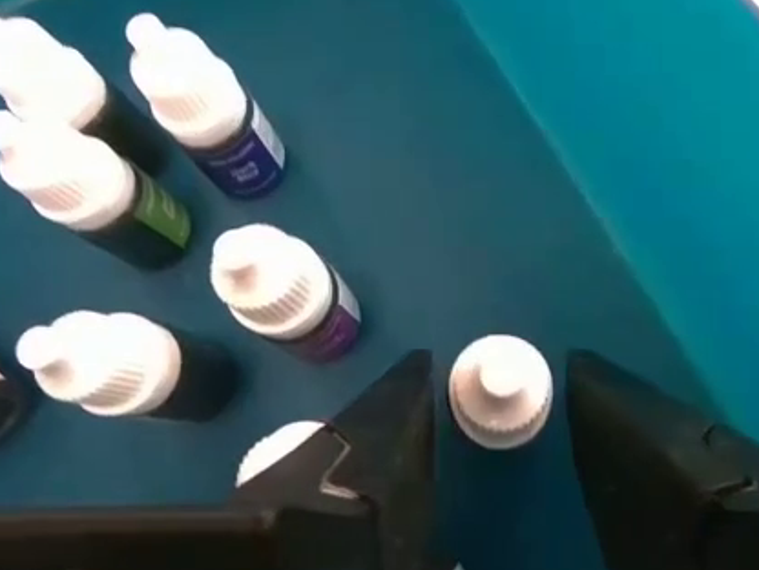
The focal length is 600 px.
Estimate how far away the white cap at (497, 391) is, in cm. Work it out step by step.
True size ≈ 1.8 cm
Edge pixels: (449, 391), (551, 391)
Size in pixels = 551 - 449 = 102 px
Distance = focal length * true size / size in pixels = 600 * 1.8 / 102 = 10.6 cm
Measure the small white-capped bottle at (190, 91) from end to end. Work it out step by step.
True size ≈ 4.7 cm
Edge pixels: (128, 22), (277, 186)
Size in pixels = sqrt((277 - 128)^2 + (186 - 22)^2) = 222 px
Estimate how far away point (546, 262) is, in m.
0.136
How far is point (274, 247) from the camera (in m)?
0.096
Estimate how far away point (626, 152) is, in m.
0.127
